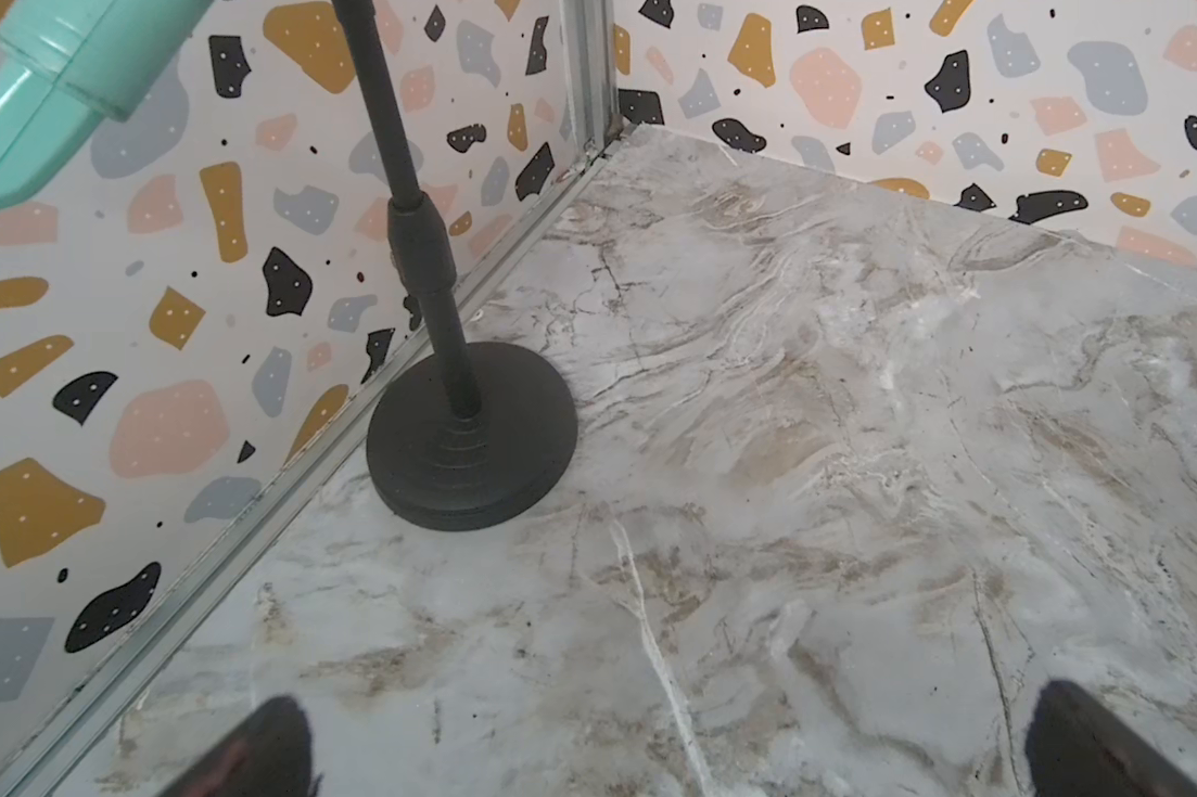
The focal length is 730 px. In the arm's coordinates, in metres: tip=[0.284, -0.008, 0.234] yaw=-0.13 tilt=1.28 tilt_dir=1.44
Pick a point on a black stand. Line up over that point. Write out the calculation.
Black stand: at (474, 426)
Spot straight below the gripper: below the picture
Gap right in the picture: about -0.099 m
Gap up in the picture: about 0.211 m
Picture right, in the arm's axes = (cos(yaw), sin(yaw)) = (cos(-0.13), sin(-0.13)) = (0.992, -0.130)
Picture up, in the arm's axes = (-sin(yaw), cos(yaw)) = (0.130, 0.992)
Move = gap right * picture right + gap up * picture up = -0.099 * (0.992, -0.130) + 0.211 * (0.130, 0.992) = (-0.071, 0.222) m
Goal = tip + move = (0.284, -0.008) + (-0.071, 0.222) = (0.213, 0.214) m
Distance to move = sqrt((-0.071)^2 + 0.222^2) = 0.233 m
Lined up before the move (within 0.02 m)? 0.233 >= 0.02, so no
